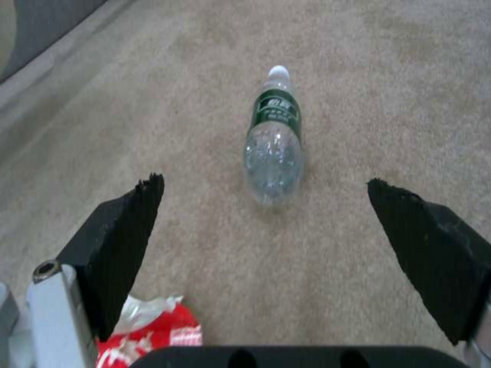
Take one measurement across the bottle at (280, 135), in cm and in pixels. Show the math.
Real size ≈ 5.2 cm
Endpoints: (246, 135), (301, 135)
Size in pixels = 301 − 246 = 55 px
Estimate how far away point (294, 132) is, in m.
0.232
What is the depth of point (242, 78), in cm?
42.0
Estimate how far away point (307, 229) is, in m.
0.242
